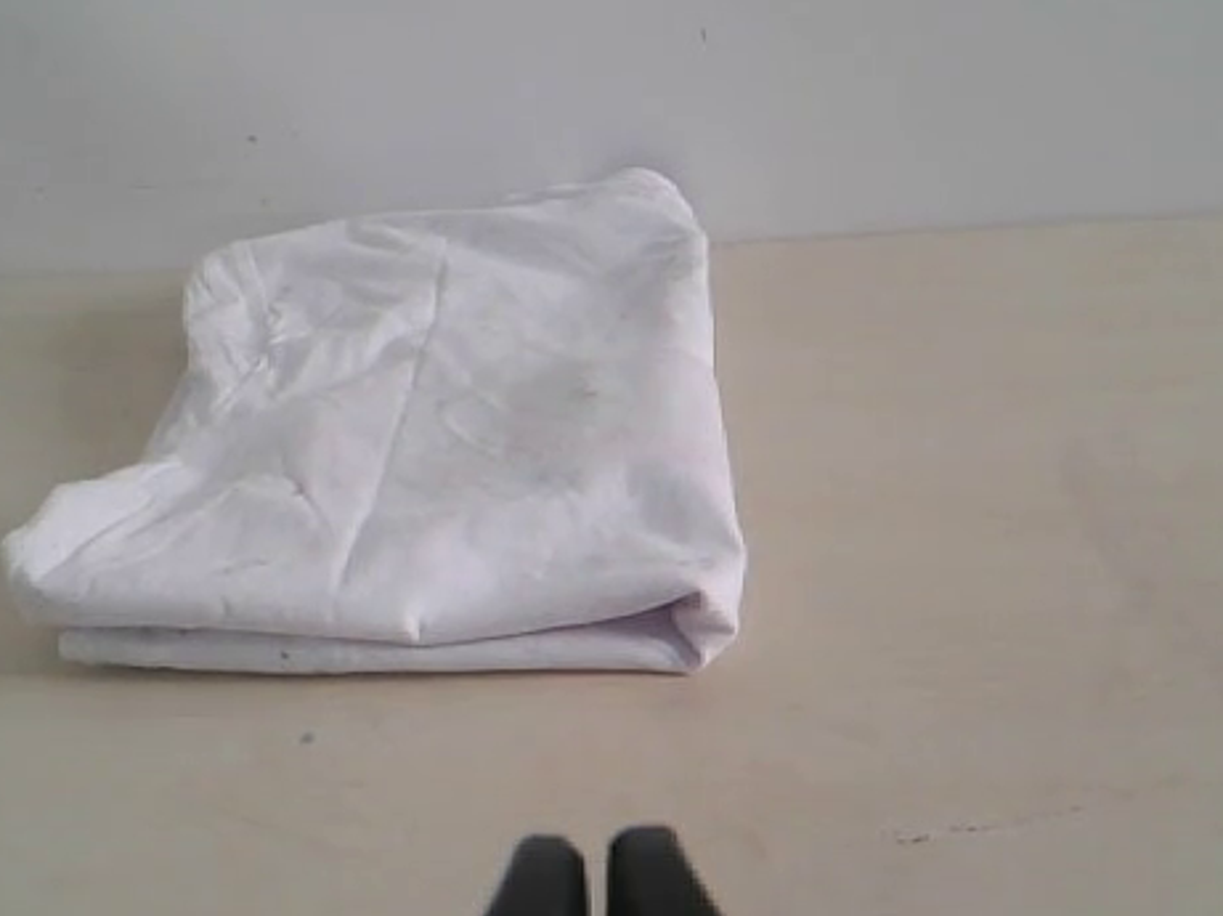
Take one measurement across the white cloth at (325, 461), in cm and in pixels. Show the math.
Real size ≈ 22.9 cm
Endpoints: (50, 495), (719, 413)
Apparent size = √((719 − 50)² + (495 − 413)²) = 674 px
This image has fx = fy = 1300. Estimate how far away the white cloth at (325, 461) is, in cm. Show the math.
Depth = focal length × real size ÷ apparent size = 1300 × 22.9 ÷ 674 = 44.2 cm
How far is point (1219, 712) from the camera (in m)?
0.367
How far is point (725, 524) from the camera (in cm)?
41.8
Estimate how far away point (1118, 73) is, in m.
0.580
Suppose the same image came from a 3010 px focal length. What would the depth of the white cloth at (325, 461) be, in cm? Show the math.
Depth = focal length × real size ÷ apparent size = 3010 × 22.9 ÷ 674 = 102.3 cm
